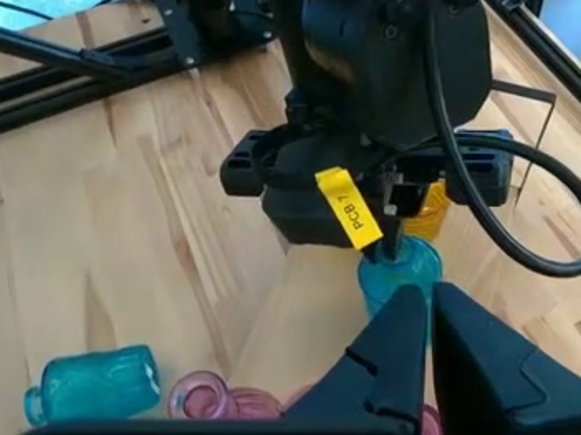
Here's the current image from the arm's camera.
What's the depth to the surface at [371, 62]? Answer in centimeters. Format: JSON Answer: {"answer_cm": 20}
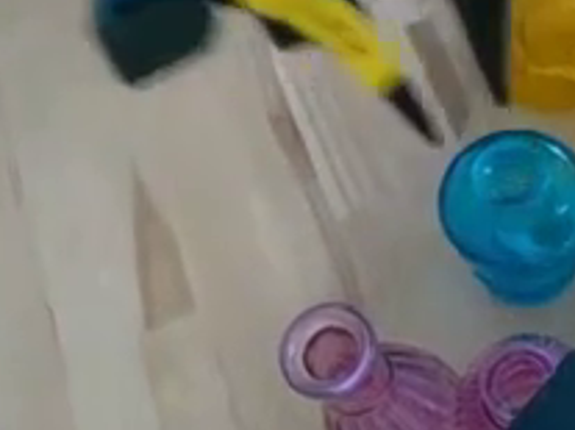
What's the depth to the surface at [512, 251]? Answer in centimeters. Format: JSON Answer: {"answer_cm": 38}
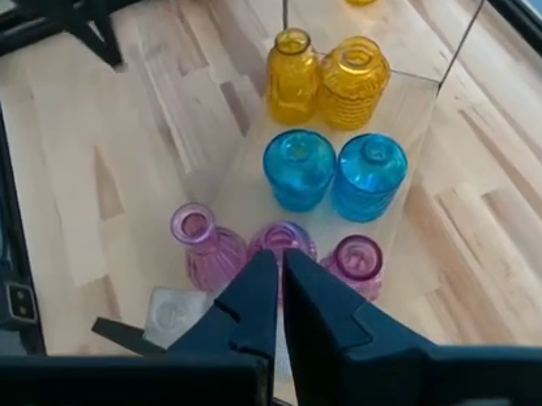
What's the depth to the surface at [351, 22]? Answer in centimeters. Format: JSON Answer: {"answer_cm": 63}
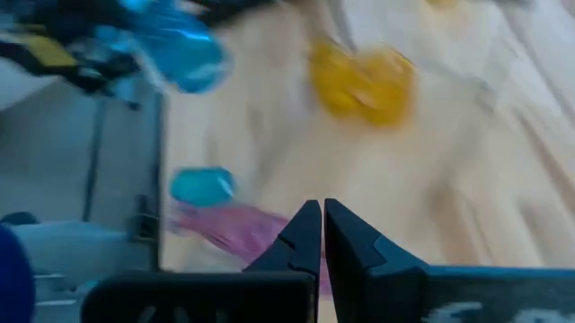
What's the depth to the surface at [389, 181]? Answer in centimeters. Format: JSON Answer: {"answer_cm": 36}
